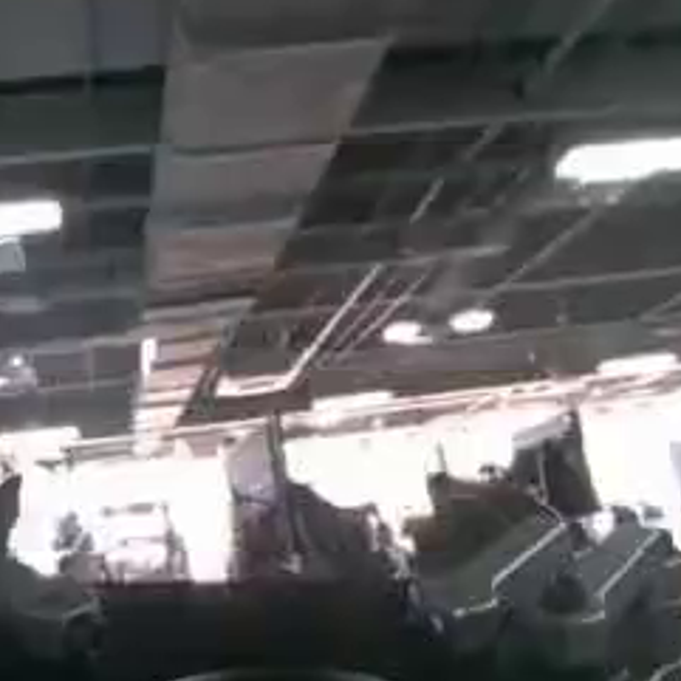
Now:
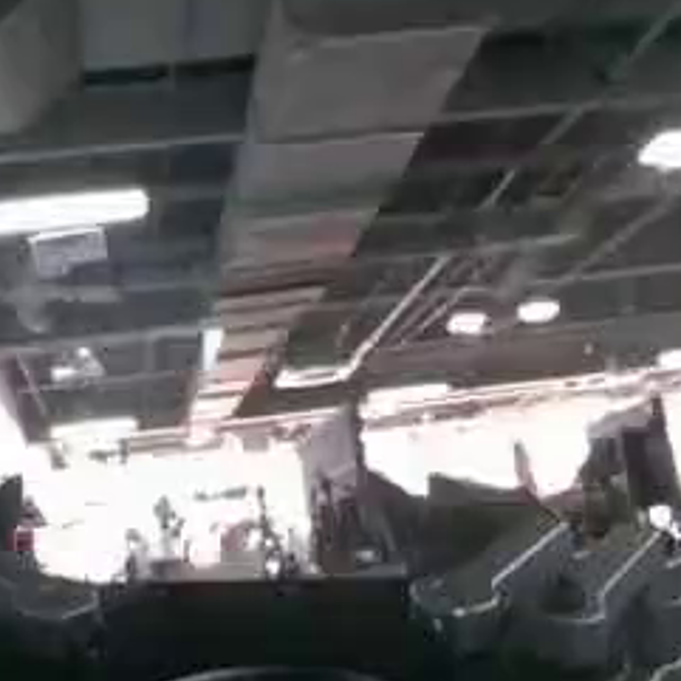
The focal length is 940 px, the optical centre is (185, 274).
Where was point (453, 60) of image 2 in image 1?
[357, 74]
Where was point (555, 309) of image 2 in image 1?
[489, 319]
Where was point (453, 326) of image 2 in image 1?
[389, 336]
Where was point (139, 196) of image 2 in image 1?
[54, 207]
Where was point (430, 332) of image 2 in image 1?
[369, 341]
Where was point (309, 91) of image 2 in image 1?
[214, 104]
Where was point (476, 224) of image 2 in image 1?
[402, 236]
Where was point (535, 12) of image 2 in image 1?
[444, 27]
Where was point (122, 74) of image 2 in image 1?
[35, 84]
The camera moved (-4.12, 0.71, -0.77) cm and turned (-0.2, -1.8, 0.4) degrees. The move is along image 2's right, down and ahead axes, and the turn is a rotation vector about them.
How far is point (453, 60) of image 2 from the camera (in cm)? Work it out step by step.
In image 1: (357, 74)
Lens distortion: small
Without the rotation = (357, 74) rotated by (0.2, 1.8, -0.4) degrees = (386, 68)
Parallax in x = 386 - 453 = -67 px
Pixels from centre = 386 - 185 = 201 px
Depth = (focal length * move right - pixels from centre * move ahead) / parallax = (940 * (-4.12) - 201 * (-0.77)) / (-67) = (-3872.8 - (-154.77)) / (-67) = -3718.03 / (-67) = 55.5 cm
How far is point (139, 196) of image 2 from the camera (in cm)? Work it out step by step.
In image 1: (54, 207)
Lens distortion: small
Without the rotation = (54, 207) rotated by (0.2, 1.8, -0.4) degrees = (83, 205)
Parallax in x = 83 - 139 = -56 px
Pixels from centre = 83 - 185 = -102 px
Depth = (focal length * move right - pixels from centre * move ahead) / parallax = (940 * (-4.12) - (-102) * (-0.77)) / (-56) = (-3872.8 - 78.54) / (-56) = -3951.34 / (-56) = 70.6 cm
